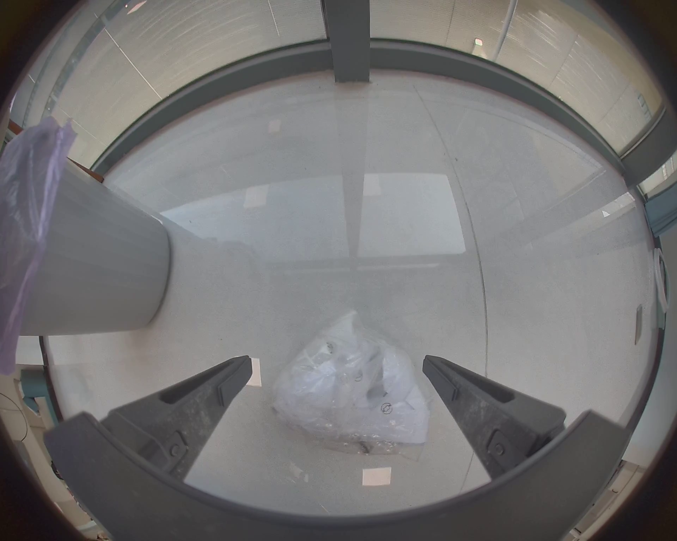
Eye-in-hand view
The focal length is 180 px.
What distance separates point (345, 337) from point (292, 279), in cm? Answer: 6.9
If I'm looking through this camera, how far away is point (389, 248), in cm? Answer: 15.7
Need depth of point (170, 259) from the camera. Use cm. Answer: 18.0
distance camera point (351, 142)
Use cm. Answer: 18.3
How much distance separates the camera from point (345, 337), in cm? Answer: 14.7
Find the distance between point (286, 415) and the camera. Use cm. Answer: 13.7
